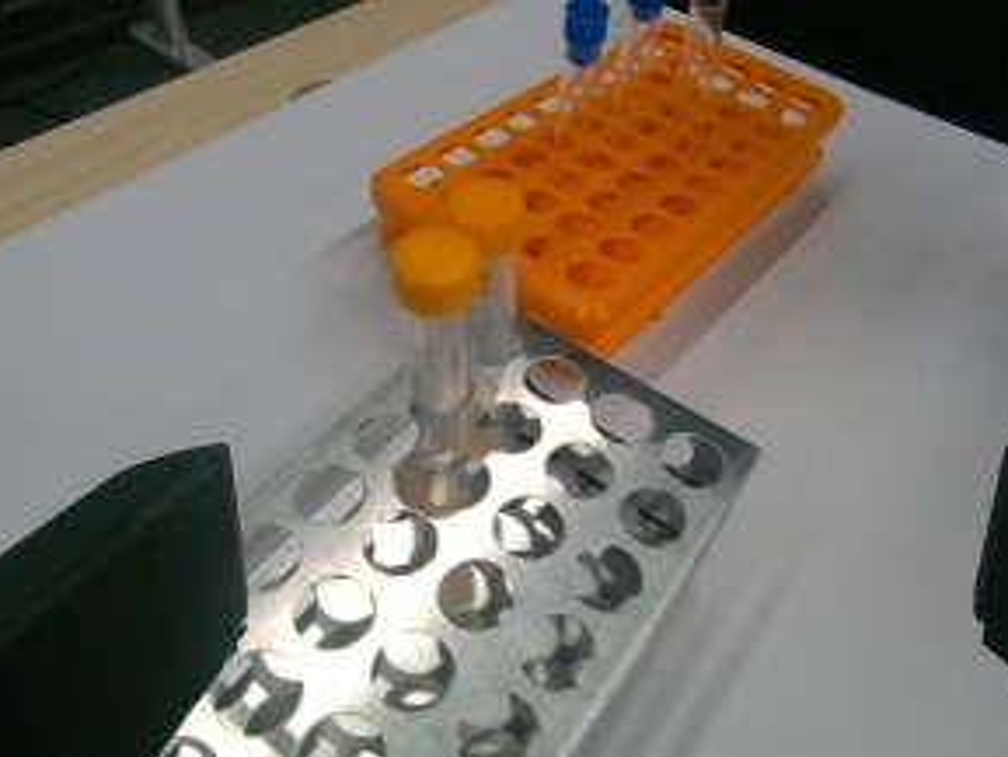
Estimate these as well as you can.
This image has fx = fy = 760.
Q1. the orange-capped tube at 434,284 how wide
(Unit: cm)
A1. About 2.0cm.

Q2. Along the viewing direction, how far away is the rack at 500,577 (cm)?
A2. About 18.7cm.

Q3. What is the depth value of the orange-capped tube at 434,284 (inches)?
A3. About 6.9in.

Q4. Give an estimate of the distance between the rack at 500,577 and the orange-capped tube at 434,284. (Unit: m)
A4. About 0.073m.

